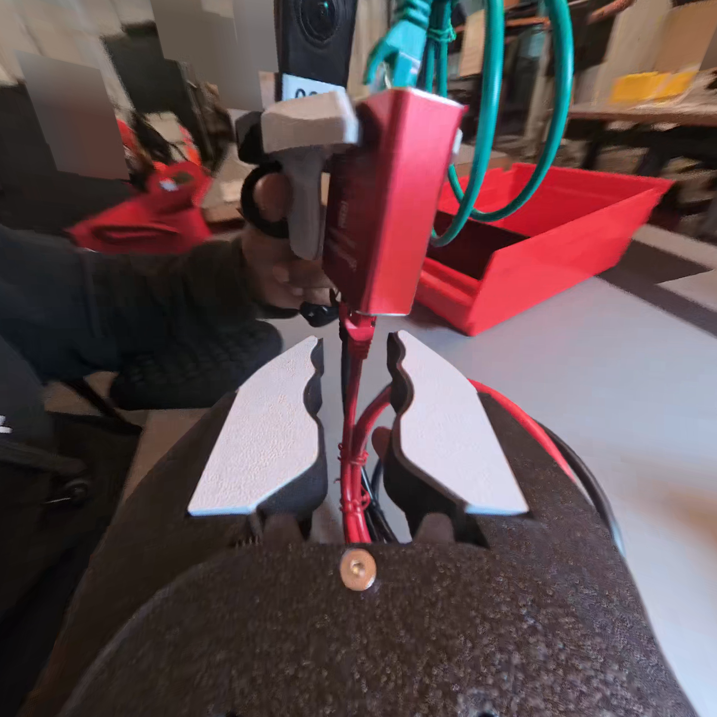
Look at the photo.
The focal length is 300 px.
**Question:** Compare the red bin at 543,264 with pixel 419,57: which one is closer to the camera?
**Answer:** Pixel 419,57.

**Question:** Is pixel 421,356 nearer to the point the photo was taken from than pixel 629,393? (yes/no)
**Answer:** Yes.

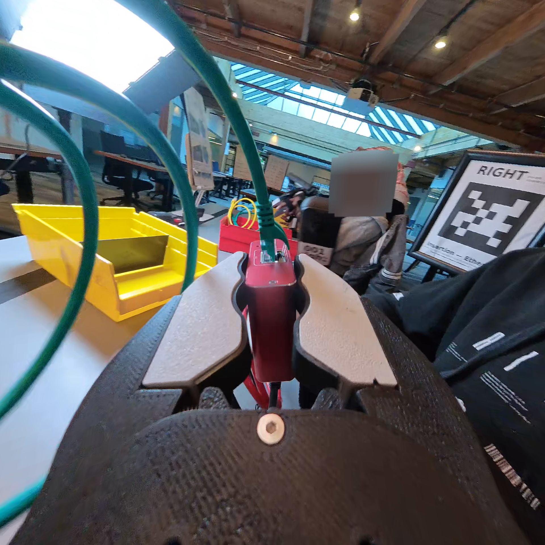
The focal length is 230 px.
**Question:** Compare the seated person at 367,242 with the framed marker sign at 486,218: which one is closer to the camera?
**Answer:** The framed marker sign.

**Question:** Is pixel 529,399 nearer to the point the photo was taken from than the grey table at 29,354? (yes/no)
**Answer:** Yes.

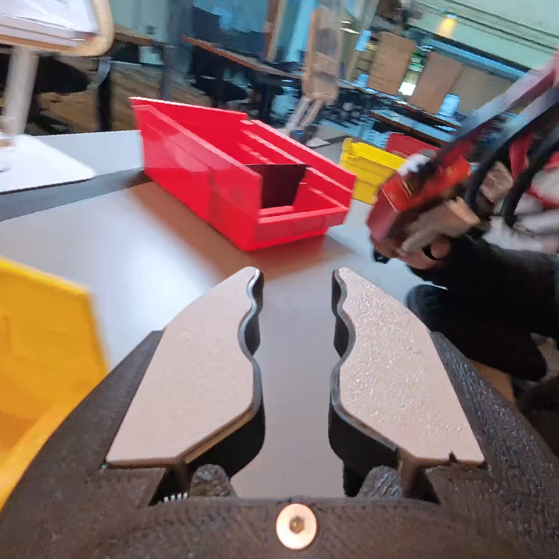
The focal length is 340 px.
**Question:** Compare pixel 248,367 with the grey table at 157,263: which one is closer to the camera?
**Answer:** Pixel 248,367.

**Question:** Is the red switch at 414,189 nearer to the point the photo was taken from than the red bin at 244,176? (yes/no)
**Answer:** Yes.

